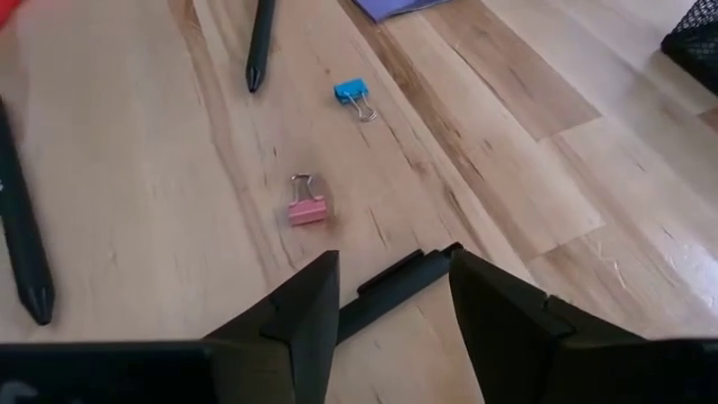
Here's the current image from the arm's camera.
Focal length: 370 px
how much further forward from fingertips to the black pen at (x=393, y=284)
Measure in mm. 16mm
